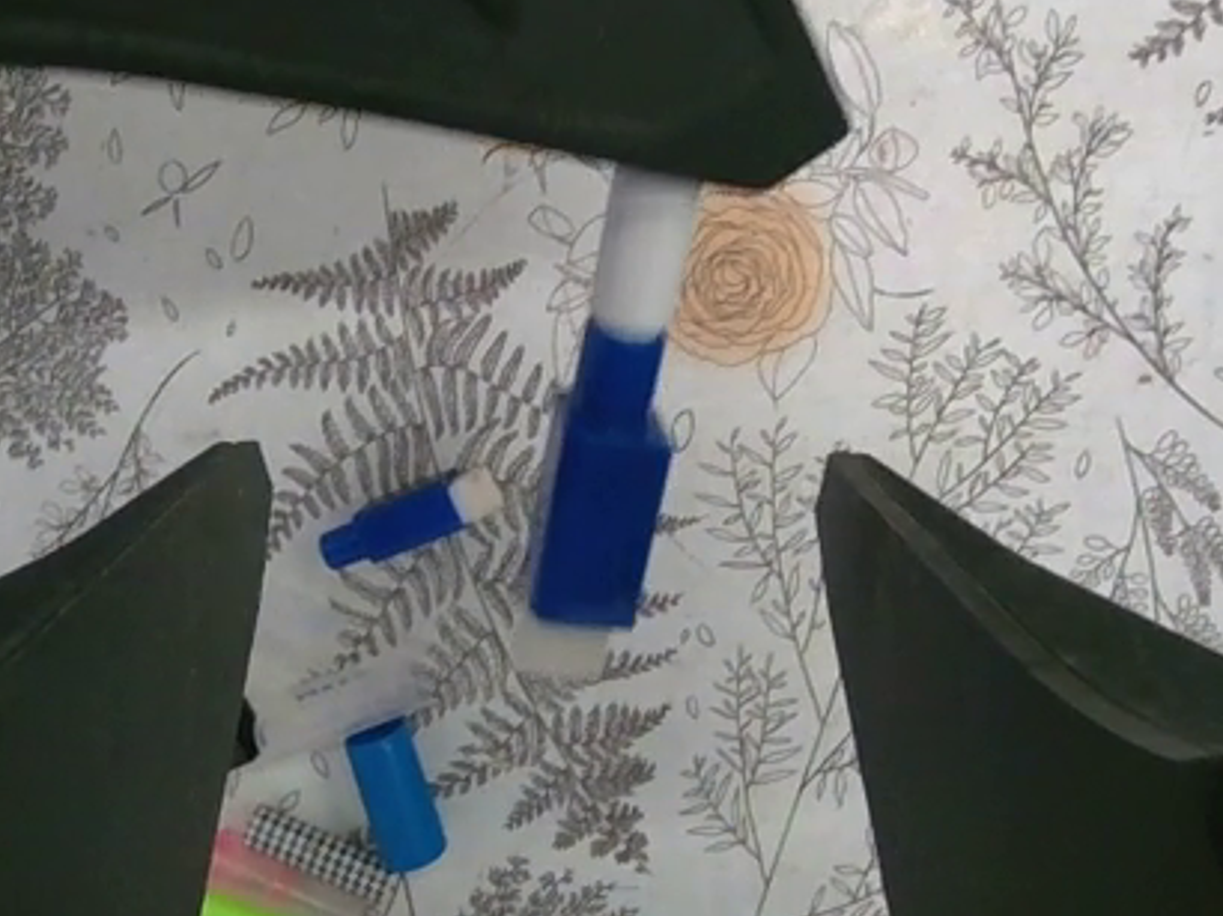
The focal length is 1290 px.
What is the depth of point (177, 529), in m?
0.114
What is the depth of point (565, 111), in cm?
11.6
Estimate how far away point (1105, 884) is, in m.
0.072
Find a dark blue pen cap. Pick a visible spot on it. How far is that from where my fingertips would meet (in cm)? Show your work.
Where the fingertips would meet: at (547, 473), depth ~ 14.9 cm
Dark blue pen cap: at (407, 827), depth ~ 28.2 cm
Ahead = object depth - fingertip depth = 28.2 - 14.9 = 13.3 cm
Right of the fingertips ~ -3.3 cm
Down from the fingertips ~ 9.5 cm
Straight-line distance = sqrt(ahead**2 + right**2 + down**2) = sqrt(13.3**2 + (-3.3)**2 + 9.5**2) = 16.7 cm
